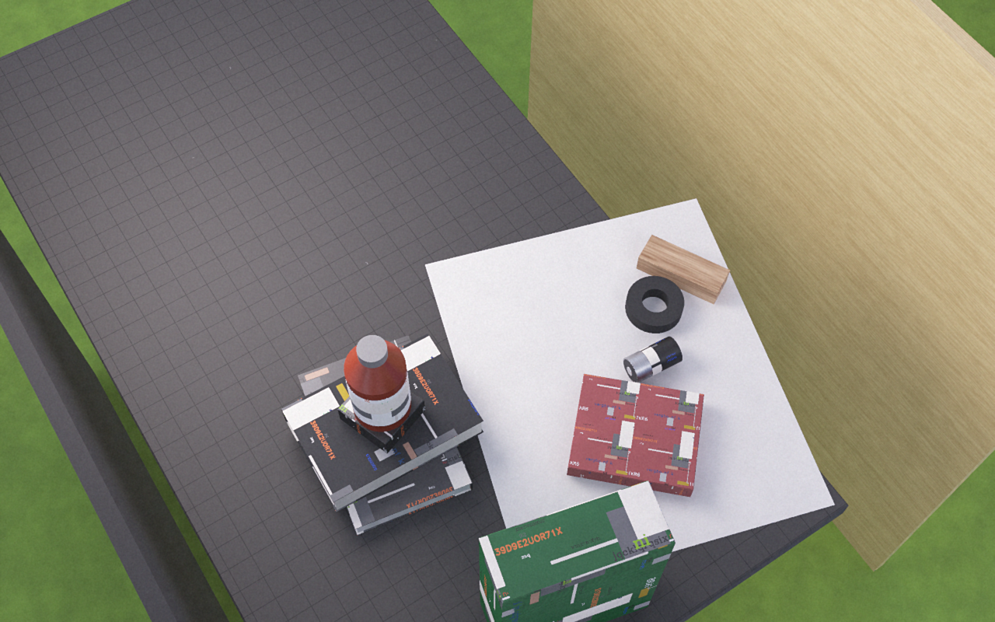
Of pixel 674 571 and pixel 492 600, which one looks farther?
pixel 674 571

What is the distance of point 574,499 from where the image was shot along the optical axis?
1303 mm

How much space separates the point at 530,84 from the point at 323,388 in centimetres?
125.8

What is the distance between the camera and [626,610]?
1227 mm

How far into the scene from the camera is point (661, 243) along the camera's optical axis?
1.434 meters

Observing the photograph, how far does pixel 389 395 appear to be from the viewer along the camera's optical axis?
1.185 meters

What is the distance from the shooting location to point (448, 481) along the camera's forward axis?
1291 millimetres

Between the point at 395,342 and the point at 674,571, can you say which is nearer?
the point at 674,571

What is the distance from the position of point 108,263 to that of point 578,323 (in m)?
0.579

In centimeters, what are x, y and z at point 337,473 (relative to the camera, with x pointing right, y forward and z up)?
(-17.0, 126.1, -17.3)

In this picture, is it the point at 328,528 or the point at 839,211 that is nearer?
the point at 328,528

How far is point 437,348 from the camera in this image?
4.378ft

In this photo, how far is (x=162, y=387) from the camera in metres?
1.367

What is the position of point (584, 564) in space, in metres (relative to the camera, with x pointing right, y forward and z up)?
(0.077, 1.048, -0.224)

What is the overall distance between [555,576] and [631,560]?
0.072m

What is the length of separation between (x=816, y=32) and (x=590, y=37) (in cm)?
62.0

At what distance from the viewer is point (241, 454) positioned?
1.327 meters

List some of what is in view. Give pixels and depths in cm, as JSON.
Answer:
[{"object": "block", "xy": [682, 269], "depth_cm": 141.7}]
